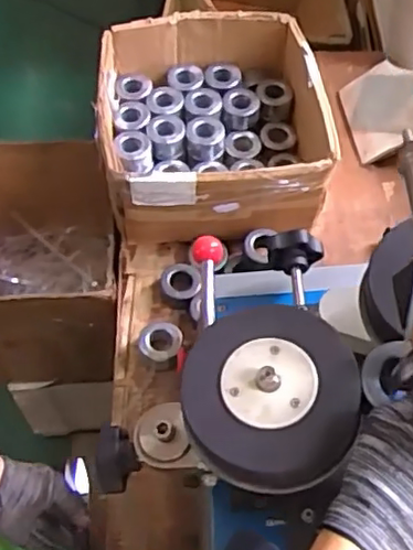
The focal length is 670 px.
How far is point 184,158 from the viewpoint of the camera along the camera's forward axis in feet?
3.539

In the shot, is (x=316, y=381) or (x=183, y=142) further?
(x=183, y=142)

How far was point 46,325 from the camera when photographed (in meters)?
1.060

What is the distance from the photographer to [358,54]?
1289 mm

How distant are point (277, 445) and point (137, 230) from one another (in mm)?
591

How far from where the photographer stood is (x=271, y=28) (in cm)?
108.4

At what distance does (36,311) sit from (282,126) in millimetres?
504

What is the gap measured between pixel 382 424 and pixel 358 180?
763 millimetres

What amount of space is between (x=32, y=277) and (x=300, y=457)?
0.902 metres

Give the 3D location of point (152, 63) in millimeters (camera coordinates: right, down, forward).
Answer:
(-89, -353, 1119)

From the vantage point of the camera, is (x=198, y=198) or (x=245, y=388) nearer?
(x=245, y=388)

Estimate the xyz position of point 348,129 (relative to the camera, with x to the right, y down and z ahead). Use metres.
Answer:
(0.249, -0.256, 1.184)

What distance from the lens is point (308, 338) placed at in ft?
1.663

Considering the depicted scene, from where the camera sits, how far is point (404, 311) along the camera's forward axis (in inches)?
17.71

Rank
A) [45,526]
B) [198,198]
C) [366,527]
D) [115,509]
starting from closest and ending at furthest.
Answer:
[366,527], [45,526], [115,509], [198,198]

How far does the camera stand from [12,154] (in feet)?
3.799

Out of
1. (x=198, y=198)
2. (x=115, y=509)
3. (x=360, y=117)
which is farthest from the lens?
(x=360, y=117)

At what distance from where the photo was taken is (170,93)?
110.7cm

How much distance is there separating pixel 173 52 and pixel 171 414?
0.710m

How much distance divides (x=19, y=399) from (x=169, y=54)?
71.7 centimetres

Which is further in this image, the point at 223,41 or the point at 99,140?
the point at 223,41

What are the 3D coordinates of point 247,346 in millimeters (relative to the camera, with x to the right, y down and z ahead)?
(32, 55, 510)

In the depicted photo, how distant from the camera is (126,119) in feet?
3.604
